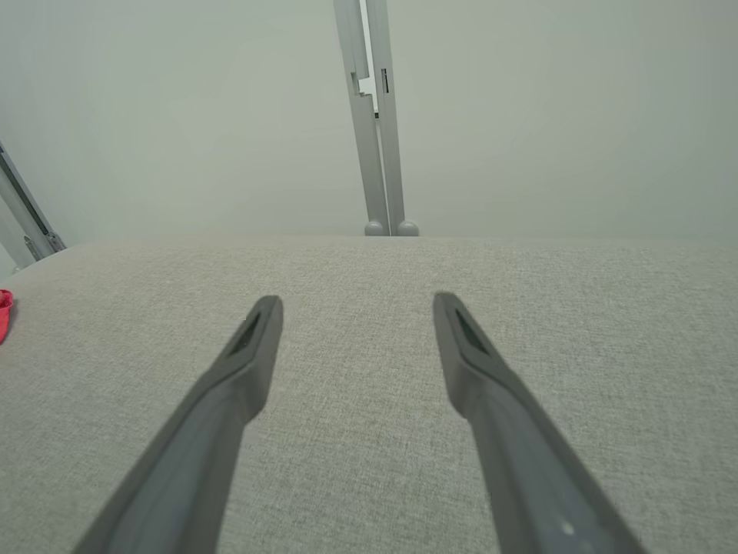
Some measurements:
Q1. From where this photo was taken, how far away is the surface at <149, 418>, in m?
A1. About 0.231 m from the camera.

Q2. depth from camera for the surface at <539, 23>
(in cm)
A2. I'd estimate 51.1 cm.

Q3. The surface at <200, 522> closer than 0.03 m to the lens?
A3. No

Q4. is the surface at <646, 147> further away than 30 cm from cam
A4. Yes

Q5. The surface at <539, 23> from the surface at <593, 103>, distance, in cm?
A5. That's roughly 13.4 cm.

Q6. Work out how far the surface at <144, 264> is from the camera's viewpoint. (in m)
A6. Its depth is about 0.429 m.

